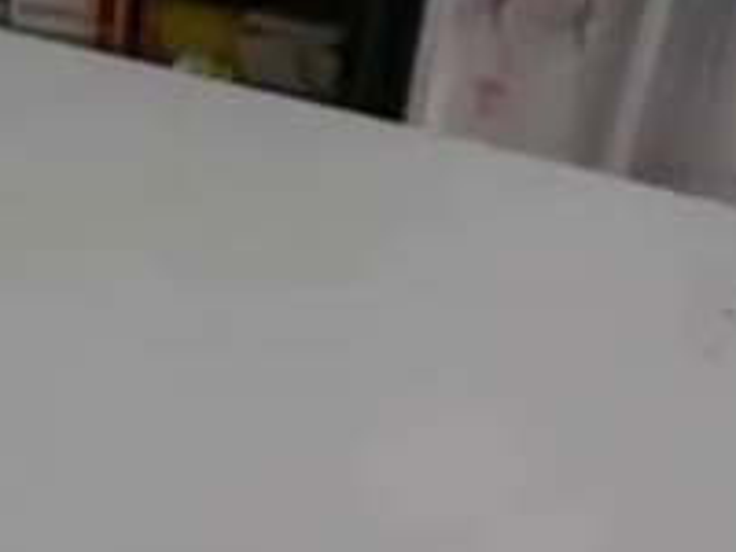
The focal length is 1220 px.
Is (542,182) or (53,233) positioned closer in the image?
(53,233)

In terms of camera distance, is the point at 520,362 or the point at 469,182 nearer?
the point at 520,362

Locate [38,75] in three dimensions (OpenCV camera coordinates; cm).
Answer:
(-17.0, -10.2, 65.4)

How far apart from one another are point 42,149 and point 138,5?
1441 millimetres

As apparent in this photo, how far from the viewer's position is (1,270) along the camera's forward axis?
448 mm

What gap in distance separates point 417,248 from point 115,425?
197 mm

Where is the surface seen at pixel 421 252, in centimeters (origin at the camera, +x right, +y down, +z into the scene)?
(2.3, -0.9, 52.8)

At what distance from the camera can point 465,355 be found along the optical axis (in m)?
0.448

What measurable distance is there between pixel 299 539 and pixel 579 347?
6.99 inches

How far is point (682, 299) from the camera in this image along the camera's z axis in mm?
530

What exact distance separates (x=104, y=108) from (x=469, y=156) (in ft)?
0.615

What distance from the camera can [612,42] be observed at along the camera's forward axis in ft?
5.083

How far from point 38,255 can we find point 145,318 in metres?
0.060

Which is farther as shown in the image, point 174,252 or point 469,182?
point 469,182

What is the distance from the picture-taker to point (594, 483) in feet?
1.256

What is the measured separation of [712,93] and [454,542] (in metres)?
1.647

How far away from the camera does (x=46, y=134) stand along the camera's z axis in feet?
1.899

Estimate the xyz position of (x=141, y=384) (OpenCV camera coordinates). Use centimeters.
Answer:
(-7.2, 3.5, 39.2)

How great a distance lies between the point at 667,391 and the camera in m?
0.451

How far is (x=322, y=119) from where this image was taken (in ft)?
2.188

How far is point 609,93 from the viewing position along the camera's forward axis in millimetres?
1580
